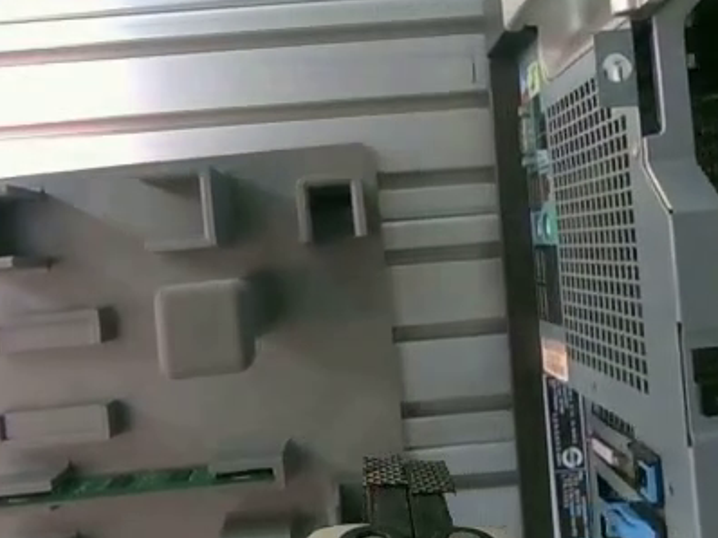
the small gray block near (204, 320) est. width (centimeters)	3.0
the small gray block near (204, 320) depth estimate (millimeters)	225
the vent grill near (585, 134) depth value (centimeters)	27.2
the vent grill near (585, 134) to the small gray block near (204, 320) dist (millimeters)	156
